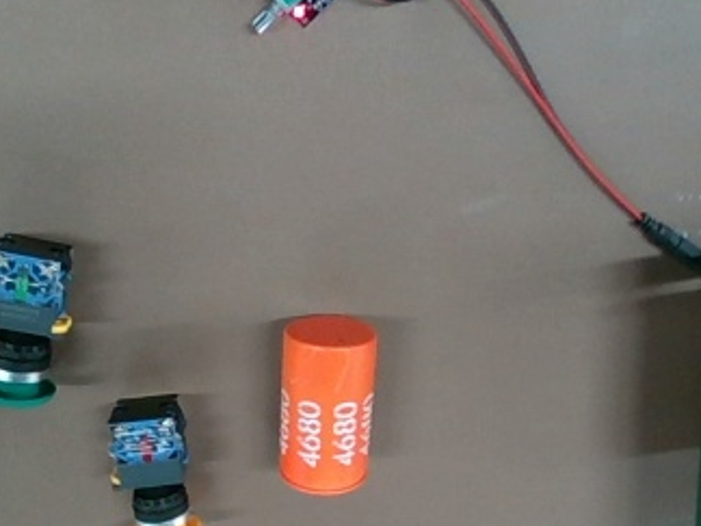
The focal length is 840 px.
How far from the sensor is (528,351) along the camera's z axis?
44.7 centimetres

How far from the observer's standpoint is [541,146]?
1.362ft

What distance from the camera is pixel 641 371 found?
1.498 feet

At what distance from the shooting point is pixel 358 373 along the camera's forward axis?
1.303 feet

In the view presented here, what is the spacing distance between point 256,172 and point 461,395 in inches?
6.39

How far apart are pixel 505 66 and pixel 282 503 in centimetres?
25.9

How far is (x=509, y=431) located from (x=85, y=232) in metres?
0.248

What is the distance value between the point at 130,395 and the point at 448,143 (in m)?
0.208

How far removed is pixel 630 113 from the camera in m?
0.414

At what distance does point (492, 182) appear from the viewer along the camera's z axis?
41.8 cm

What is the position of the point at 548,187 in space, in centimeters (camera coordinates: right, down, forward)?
(9.7, -3.7, 42.1)

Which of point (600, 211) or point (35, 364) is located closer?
point (35, 364)

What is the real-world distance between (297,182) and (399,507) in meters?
0.195

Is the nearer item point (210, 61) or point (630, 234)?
point (210, 61)

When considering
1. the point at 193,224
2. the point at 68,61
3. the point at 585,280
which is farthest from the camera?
the point at 585,280

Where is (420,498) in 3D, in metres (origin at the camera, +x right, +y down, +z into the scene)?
(0.040, 0.134, 0.469)

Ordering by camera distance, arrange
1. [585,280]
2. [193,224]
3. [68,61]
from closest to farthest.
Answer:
[68,61] → [193,224] → [585,280]

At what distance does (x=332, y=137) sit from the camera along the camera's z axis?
40.4 centimetres

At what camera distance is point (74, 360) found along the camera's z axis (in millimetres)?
426

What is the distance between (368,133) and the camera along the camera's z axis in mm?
406

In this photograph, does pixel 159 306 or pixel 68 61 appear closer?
pixel 68 61

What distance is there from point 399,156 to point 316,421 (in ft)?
0.436

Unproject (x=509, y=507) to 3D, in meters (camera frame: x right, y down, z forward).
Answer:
(0.091, 0.141, 0.475)
